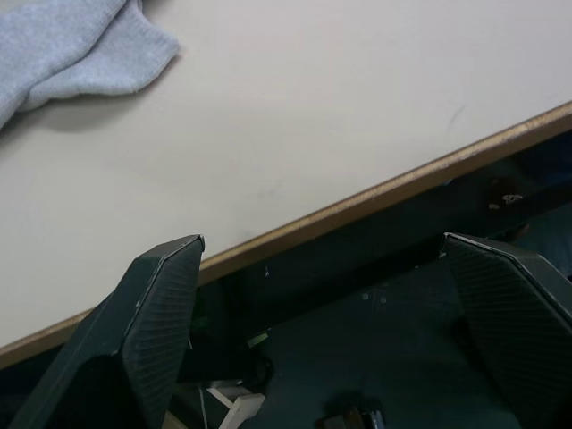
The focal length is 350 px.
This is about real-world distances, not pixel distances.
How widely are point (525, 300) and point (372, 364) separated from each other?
31.91 inches

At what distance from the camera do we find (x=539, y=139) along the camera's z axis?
13.9cm

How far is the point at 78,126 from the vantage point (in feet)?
0.629

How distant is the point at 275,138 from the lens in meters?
0.159

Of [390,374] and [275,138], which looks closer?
[275,138]

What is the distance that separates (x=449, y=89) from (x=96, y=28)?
19.9 cm

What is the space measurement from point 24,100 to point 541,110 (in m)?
0.253

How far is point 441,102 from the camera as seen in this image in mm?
147

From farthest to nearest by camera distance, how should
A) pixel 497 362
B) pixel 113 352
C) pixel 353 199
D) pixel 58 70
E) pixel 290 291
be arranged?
pixel 290 291 → pixel 58 70 → pixel 353 199 → pixel 497 362 → pixel 113 352

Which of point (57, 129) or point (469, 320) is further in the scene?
point (57, 129)

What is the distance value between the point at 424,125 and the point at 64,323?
0.173m

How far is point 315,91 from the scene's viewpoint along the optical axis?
0.537ft

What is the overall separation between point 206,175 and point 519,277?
0.410 ft

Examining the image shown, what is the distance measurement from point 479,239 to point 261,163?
0.092m

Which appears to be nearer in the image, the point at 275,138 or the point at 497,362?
the point at 497,362

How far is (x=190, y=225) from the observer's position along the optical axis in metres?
0.150

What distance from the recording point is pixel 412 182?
0.138 meters

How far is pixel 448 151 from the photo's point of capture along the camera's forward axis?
13.8 cm

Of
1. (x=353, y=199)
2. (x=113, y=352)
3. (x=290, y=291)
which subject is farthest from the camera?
(x=290, y=291)

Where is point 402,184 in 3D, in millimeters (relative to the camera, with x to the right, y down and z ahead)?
(45, -11, 137)

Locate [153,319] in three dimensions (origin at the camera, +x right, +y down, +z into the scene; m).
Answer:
(-0.025, 0.020, 0.065)

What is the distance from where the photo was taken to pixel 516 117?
137 mm

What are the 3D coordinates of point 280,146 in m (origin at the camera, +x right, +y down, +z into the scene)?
(-0.003, -0.030, 0.156)
